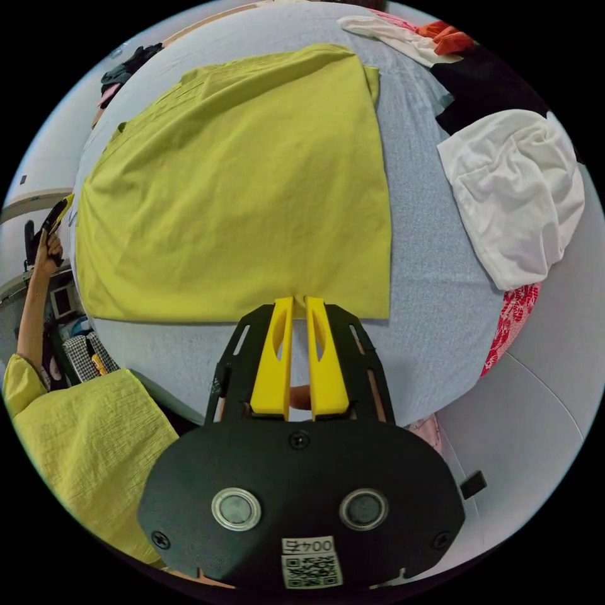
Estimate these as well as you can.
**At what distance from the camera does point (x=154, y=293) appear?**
25.0 cm

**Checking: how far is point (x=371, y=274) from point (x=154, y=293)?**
35.7 cm

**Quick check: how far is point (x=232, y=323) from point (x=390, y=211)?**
26.3 cm

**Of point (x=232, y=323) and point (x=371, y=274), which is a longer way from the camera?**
point (x=232, y=323)

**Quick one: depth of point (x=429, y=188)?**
16.3 cm

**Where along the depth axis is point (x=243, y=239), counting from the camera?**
20.9 cm

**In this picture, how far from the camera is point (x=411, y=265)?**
19.8 cm

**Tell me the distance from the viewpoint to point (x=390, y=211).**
18.2 cm

